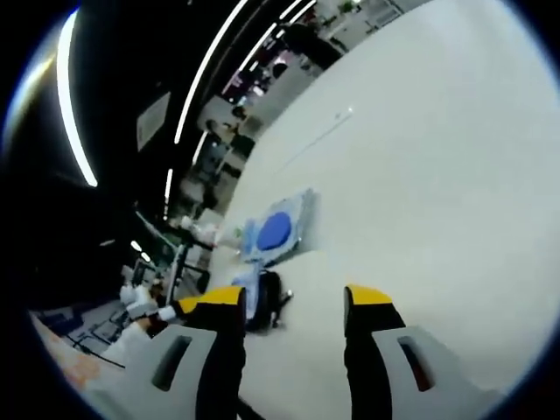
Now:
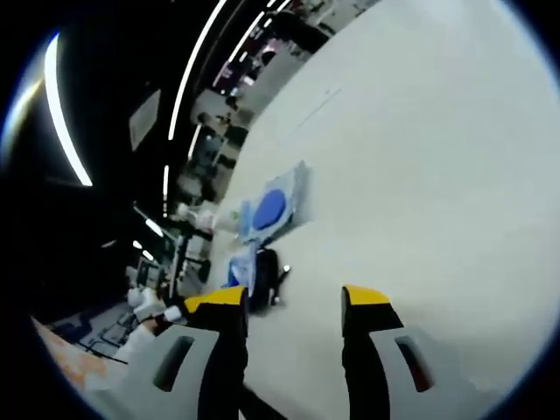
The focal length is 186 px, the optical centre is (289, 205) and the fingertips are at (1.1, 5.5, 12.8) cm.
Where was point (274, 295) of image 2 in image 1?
[275, 318]
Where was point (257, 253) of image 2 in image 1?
[260, 274]
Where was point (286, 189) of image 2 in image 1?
[292, 214]
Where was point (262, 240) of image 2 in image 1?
[265, 262]
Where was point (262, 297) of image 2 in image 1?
[264, 319]
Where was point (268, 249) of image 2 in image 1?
[271, 272]
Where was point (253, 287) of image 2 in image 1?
[256, 308]
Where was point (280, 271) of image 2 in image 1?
[283, 295]
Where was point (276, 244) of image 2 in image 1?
[280, 267]
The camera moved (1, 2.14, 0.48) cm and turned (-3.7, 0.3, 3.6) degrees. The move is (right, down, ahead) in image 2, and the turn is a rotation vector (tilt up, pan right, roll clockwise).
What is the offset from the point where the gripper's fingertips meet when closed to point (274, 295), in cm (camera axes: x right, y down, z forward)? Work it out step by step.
Same point in image 1: (275, 318)
Lens distortion: too large to triangulate
Estimated depth ≈ 23.1 cm
Right of the camera ≈ -2.1 cm
Down from the camera ≈ 12.3 cm
Offset = (right, down, depth) - fingertips = (-2.1, 12.3, 23.1) - (1.1, 5.5, 12.8) = (-3.2, 6.8, 10.3) cm
Would the fingertips close on that exact spot? no
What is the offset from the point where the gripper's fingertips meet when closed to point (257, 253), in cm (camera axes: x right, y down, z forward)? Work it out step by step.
Same point in image 1: (260, 274)
Lens distortion: small
Without the rotation = (260, 274) rotated by (3.7, -0.3, -3.6) degrees = (264, 262)
Disparity in y = 262 - 253 = 9 px, too small to triangulate
Estimated depth ≈ 29.4 cm
Right of the camera ≈ -5.2 cm
Down from the camera ≈ 7.9 cm
Offset = (right, down, depth) - fingertips = (-5.2, 7.9, 29.4) - (1.1, 5.5, 12.8) = (-6.3, 2.4, 16.6) cm
Would the fingertips close on that exact spot? no
